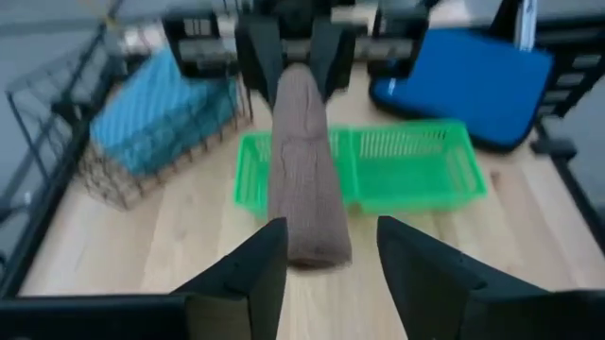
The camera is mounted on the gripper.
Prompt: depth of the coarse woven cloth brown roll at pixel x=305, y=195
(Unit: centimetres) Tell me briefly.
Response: I'd say 13.1 cm.

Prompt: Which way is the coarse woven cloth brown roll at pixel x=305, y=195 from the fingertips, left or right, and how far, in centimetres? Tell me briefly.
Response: 1.0 cm left or so.

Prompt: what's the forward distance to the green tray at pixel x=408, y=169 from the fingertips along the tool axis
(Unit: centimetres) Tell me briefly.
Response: Looks like 32.4 cm.

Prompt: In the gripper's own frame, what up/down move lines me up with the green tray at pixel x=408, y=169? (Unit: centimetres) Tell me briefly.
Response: It's 9.1 cm down in the gripper's frame.

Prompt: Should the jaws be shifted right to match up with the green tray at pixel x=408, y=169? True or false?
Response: true

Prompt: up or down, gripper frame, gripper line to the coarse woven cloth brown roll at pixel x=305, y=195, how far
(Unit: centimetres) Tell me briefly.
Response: It's 0.2 cm up.

